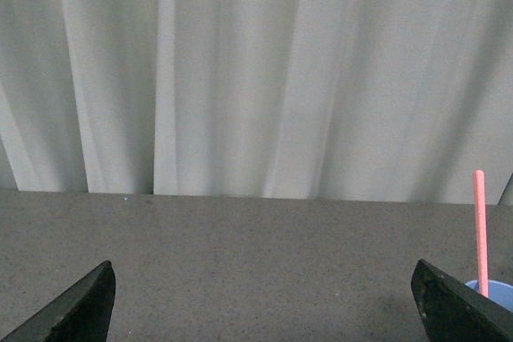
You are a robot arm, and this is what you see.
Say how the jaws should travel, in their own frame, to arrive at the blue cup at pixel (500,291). right by 0.257 meters, down by 0.180 meters, forward by 0.175 meters
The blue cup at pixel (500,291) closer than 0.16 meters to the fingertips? no
